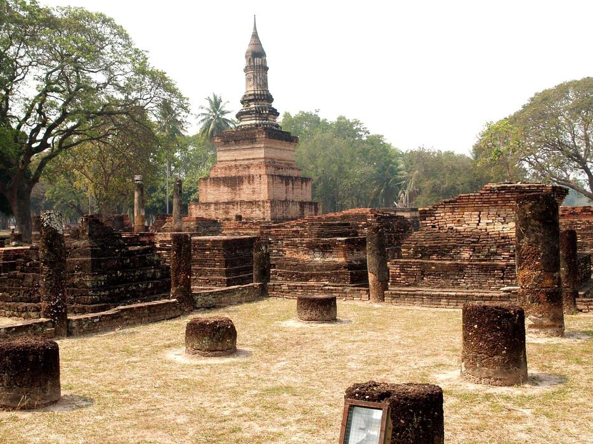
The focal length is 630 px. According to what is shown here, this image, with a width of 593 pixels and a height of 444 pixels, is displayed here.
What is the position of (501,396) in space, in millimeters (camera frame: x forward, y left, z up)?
(6220, -1999, -1699)

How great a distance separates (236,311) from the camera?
12974 mm

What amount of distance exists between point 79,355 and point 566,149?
39459 millimetres

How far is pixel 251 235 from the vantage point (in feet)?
67.4

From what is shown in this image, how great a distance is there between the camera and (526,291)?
371 inches

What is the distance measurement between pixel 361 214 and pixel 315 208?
13.2m

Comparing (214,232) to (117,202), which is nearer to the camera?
(214,232)

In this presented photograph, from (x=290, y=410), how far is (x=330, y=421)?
1.70 feet

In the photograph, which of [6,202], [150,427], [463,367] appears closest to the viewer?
[150,427]

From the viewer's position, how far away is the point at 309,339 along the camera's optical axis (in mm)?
9521

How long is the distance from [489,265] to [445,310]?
2254mm

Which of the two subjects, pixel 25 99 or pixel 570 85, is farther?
pixel 570 85

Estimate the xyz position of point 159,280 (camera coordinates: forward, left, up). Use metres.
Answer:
(13.74, 3.00, -1.29)

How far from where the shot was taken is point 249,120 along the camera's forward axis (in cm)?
3488

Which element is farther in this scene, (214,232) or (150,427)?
(214,232)

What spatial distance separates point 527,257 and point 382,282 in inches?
183

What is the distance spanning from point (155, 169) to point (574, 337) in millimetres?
27363

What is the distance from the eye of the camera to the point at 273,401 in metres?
6.15

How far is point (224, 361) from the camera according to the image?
26.3 ft

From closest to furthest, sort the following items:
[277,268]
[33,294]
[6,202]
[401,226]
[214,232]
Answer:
[33,294], [277,268], [401,226], [214,232], [6,202]

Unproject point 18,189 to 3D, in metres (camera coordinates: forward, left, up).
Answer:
(30.56, 13.65, 1.62)

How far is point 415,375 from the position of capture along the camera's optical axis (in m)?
7.09

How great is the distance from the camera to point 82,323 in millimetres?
10069
